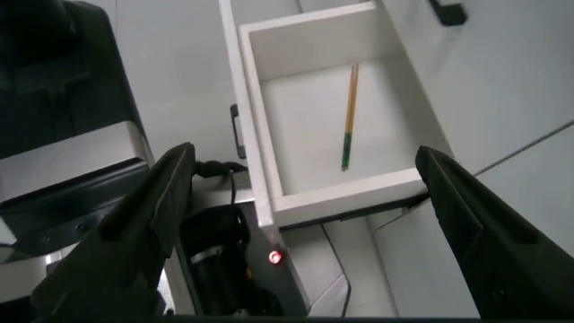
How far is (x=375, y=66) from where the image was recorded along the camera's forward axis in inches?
24.20

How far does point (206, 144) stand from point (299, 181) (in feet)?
1.850

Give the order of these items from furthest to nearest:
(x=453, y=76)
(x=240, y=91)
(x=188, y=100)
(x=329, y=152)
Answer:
1. (x=188, y=100)
2. (x=329, y=152)
3. (x=240, y=91)
4. (x=453, y=76)

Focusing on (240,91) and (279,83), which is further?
(279,83)

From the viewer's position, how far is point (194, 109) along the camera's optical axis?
1.060 m

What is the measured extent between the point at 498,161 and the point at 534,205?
0.146 ft

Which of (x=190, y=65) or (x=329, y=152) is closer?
(x=329, y=152)

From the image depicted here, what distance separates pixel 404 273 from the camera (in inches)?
22.40

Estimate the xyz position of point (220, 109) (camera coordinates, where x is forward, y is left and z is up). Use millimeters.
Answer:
(1046, 234, 177)

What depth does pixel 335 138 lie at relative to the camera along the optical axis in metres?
0.560

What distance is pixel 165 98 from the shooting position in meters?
1.093

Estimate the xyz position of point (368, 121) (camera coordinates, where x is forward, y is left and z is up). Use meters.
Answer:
(0.569, -0.158, 0.072)

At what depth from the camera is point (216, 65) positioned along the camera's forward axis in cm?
111.6

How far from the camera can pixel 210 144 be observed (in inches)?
39.47

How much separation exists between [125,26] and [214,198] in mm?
987

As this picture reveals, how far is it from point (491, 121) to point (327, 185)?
300 millimetres

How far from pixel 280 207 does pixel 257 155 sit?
3.00 inches

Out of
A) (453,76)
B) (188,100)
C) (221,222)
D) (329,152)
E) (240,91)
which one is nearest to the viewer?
(453,76)

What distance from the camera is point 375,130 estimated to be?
22.10 inches

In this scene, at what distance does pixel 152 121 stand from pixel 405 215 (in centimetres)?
92.1

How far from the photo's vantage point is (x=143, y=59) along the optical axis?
117.1 centimetres

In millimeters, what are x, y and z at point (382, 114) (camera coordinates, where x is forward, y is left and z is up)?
(573, -187, 86)
